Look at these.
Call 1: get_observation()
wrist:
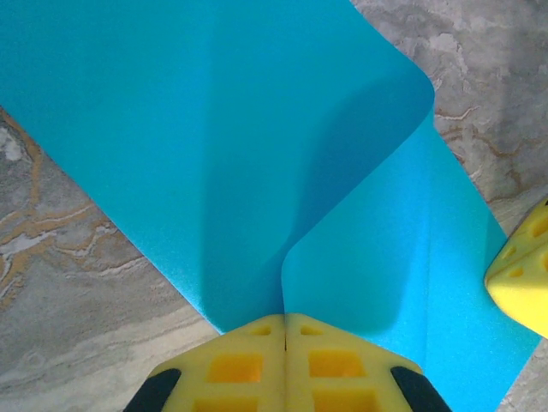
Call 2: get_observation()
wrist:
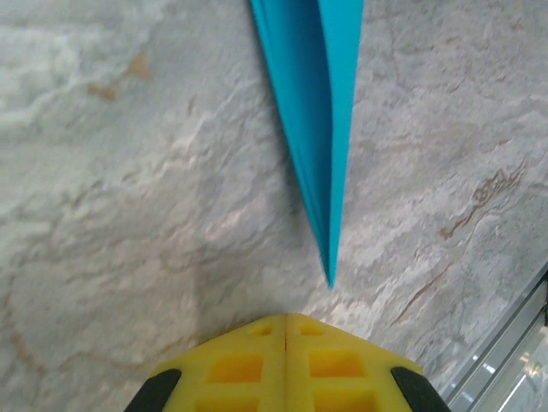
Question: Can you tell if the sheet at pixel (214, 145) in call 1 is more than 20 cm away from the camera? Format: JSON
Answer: {"value": false}

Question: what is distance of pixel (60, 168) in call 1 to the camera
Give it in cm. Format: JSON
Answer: {"value_cm": 8.1}

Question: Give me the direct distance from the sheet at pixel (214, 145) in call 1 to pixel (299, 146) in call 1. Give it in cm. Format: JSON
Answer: {"value_cm": 2.4}

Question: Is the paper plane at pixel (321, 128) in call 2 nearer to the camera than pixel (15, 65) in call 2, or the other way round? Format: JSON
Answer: {"value": "pixel (15, 65) in call 2"}

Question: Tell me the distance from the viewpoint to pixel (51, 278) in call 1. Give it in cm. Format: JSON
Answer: {"value_cm": 8.0}

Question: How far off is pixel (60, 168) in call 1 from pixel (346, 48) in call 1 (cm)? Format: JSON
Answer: {"value_cm": 8.7}

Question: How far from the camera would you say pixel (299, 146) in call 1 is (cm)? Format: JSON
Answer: {"value_cm": 9.8}

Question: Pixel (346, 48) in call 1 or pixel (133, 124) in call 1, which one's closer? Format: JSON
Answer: {"value": "pixel (133, 124) in call 1"}

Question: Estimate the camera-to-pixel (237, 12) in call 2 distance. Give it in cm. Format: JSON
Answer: {"value_cm": 7.0}

